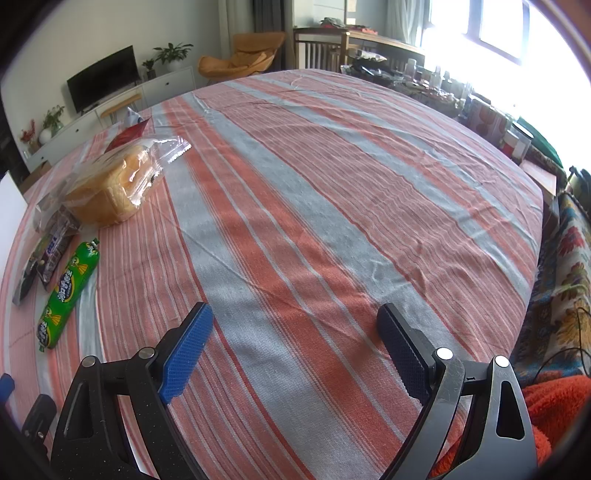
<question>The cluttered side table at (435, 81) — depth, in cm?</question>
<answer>Its depth is about 56.7 cm.</answer>
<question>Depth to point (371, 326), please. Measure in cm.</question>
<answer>About 11.2 cm.</answer>
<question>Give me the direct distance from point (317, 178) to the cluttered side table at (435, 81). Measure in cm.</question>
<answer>approx 85.4 cm</answer>
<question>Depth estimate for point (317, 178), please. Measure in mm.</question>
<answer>It's about 189 mm away.</answer>
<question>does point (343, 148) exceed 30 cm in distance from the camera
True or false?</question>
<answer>false</answer>
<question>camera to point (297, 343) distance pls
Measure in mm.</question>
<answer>Somewhere near 108 mm.</answer>
